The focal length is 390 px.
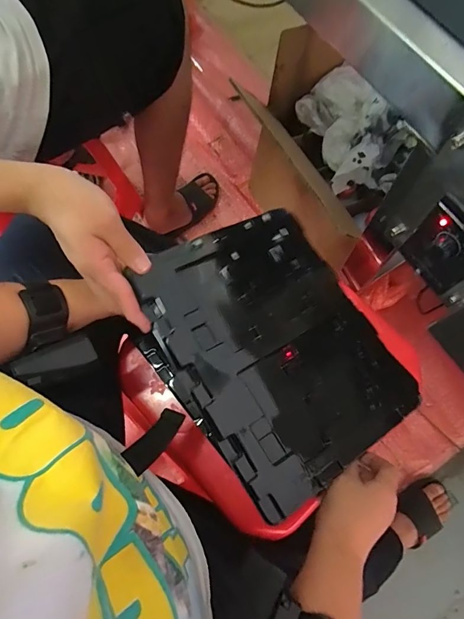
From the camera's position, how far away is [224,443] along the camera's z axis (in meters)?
0.356

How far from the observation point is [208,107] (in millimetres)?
1213

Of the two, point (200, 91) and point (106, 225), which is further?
point (200, 91)

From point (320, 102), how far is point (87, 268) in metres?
0.696

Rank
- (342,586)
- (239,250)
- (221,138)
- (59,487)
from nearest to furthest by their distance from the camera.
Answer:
(59,487)
(342,586)
(239,250)
(221,138)

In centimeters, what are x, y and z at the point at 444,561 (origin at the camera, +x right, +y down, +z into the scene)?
(45.8, 54.4, 84.2)

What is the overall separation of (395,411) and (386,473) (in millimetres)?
62

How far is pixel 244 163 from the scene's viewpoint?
106.5 centimetres

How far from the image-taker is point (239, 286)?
16.86 inches

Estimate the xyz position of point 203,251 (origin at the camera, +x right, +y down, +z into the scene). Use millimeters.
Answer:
(-30, -62, 422)

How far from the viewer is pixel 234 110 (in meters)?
1.244

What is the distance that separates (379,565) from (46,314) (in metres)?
0.678

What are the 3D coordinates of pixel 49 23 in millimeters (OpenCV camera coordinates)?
(-266, -418, 569)

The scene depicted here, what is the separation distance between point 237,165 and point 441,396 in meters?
0.781

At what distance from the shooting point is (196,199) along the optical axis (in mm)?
1068

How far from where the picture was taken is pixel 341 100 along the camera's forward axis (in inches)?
31.36

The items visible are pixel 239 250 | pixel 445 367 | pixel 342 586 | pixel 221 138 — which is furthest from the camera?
pixel 221 138

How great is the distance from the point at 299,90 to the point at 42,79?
0.520m

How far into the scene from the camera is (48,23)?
0.567 m

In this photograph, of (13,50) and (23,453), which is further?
(13,50)

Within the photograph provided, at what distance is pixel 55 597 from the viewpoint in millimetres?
144

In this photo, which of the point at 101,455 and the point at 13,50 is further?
the point at 13,50

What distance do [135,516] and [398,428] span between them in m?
0.850
